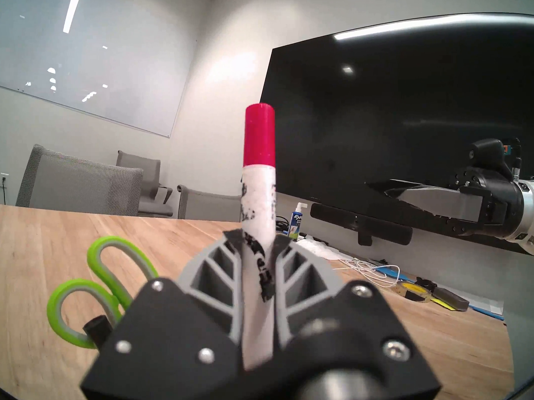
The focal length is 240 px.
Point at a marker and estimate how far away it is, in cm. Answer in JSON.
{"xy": [256, 204], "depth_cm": 11.5}
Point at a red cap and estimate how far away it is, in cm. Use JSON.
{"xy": [260, 114], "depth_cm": 12.4}
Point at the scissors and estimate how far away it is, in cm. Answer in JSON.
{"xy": [120, 297], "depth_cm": 14.7}
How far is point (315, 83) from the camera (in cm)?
133.2
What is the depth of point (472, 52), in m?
0.825
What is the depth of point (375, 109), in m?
1.082
